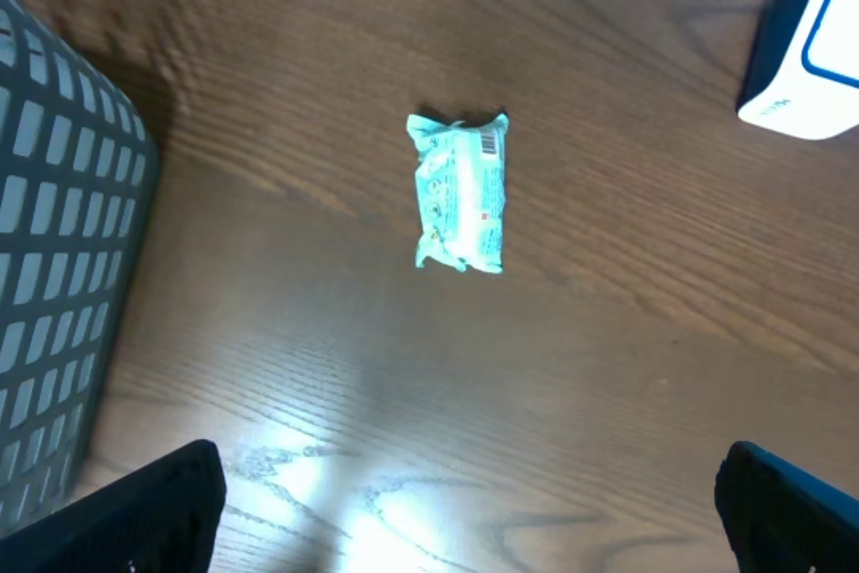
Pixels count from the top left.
If I widen the canvas only on the side where the white barcode scanner lies relative to the gripper, do I extend the left or right edge?
Right

If a tool must reach the teal snack packet at (x=458, y=174) from the side facing the white barcode scanner, is that left or right, from the camera's view?
Right

In a top-to-bottom list of what's in the photo, would the teal snack packet at (x=458, y=174) be placed after the white barcode scanner?
Yes

